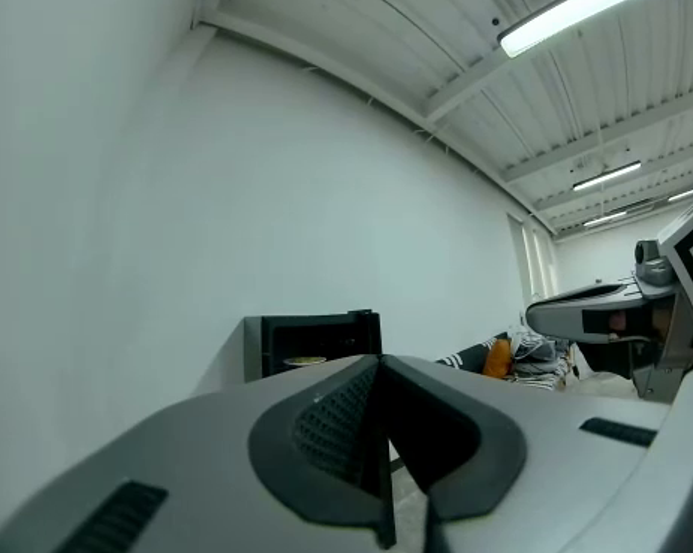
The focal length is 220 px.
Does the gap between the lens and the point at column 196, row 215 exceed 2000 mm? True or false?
false

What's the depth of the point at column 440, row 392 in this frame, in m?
approx. 0.074 m

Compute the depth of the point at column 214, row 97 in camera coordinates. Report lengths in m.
approx. 1.093 m

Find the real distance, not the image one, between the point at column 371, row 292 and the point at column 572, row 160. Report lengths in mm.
approx. 4524 mm

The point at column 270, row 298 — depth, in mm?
approx. 1126 mm

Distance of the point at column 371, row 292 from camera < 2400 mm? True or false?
true

